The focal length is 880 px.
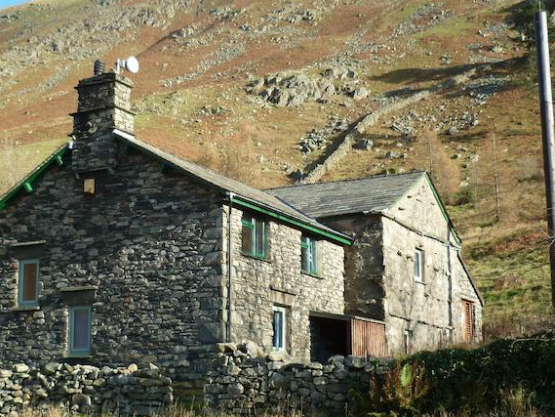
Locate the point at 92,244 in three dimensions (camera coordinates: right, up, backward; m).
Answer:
(-4.87, -0.95, -22.90)

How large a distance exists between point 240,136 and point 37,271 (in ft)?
168

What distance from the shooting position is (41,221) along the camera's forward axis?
2377 cm

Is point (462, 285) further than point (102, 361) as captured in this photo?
Yes

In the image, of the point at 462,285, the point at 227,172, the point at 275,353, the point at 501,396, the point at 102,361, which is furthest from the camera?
the point at 227,172

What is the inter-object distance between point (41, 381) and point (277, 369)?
5.36 metres

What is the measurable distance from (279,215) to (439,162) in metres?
42.9

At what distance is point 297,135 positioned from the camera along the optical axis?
78.5 m

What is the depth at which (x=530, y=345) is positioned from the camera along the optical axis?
14.7 meters

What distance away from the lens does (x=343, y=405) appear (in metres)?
15.8

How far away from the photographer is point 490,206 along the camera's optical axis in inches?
2143

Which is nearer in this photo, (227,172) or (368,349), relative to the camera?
(368,349)

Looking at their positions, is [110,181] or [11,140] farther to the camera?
[11,140]

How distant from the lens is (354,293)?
2795 centimetres

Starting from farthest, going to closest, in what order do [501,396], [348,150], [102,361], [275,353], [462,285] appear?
1. [348,150]
2. [462,285]
3. [102,361]
4. [275,353]
5. [501,396]

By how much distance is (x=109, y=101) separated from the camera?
76.5 ft

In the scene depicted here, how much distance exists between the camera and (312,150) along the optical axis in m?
74.4

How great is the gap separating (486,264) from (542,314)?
83.6 ft

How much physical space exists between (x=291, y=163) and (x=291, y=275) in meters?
47.3

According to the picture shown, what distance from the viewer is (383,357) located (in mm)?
15765

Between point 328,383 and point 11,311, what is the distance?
11051mm

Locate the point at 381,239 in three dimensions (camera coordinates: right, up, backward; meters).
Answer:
(3.30, -0.99, -27.82)

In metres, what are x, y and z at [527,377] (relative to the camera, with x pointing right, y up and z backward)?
(4.12, -2.78, -14.53)
